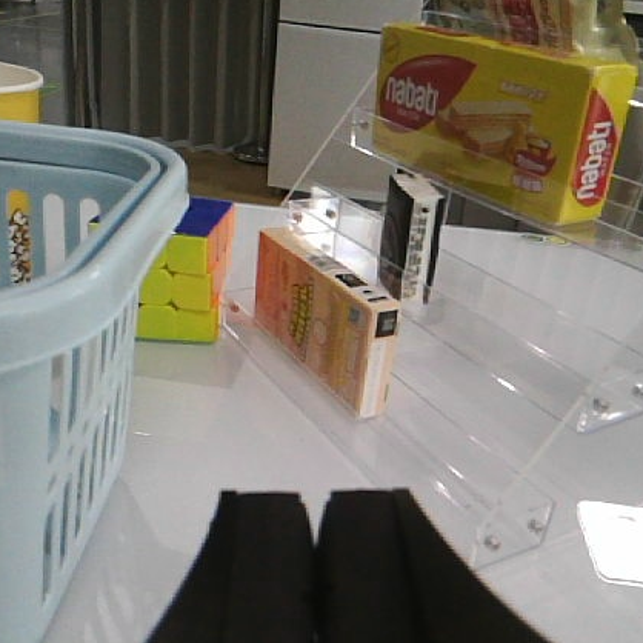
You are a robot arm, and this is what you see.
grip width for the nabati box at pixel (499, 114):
3.5 in.
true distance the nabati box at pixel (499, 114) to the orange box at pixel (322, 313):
6.6 in.
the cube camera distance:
21.8 in.
